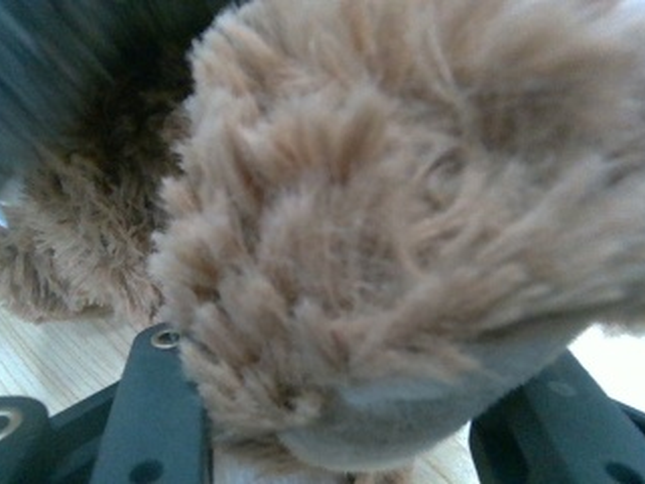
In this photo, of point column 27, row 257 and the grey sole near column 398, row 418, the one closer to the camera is the grey sole near column 398, row 418.
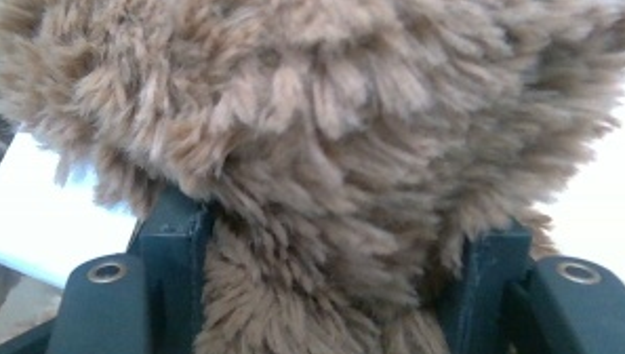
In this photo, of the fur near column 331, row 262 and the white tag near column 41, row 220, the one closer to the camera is the fur.
